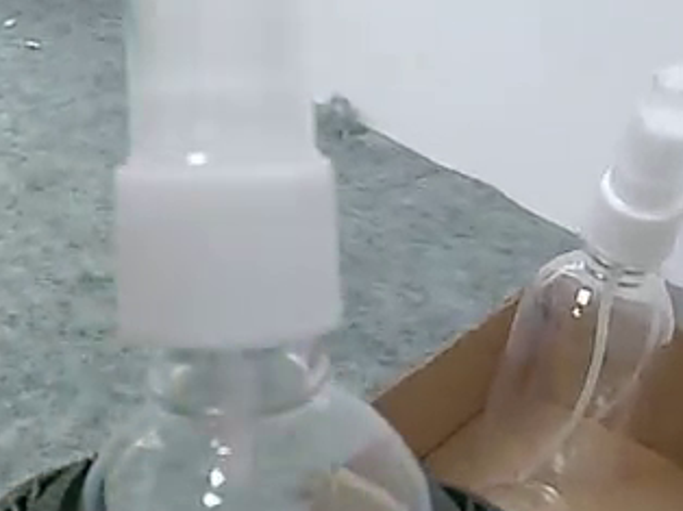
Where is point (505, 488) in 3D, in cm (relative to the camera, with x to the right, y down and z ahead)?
(6.1, 8.7, 36.5)

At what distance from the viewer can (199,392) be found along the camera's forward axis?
0.109 metres

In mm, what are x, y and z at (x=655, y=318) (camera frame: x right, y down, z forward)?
(101, 21, 322)

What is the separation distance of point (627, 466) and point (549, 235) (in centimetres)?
18.6

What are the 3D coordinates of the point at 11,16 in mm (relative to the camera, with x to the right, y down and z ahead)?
(-226, -164, 670)

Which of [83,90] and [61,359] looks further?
[83,90]

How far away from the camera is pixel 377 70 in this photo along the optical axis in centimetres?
64.5

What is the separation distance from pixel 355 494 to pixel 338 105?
0.560m

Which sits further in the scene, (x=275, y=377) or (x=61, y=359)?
(x=61, y=359)

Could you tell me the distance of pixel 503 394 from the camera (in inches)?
14.88

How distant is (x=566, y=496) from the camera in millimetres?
369

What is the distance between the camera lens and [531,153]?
23.12 inches

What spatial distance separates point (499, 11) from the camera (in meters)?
0.577

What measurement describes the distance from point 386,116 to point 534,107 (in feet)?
0.348

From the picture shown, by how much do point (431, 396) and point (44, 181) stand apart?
0.236 metres

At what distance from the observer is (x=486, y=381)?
1.281 ft

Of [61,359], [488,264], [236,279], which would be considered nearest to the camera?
[236,279]

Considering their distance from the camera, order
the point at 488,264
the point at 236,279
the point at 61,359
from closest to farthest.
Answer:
the point at 236,279 → the point at 61,359 → the point at 488,264

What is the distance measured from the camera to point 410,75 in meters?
0.629

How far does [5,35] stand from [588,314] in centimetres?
46.9

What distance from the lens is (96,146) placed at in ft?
1.730

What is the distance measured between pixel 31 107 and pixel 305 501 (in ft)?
1.597

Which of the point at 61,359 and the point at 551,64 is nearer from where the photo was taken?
the point at 61,359
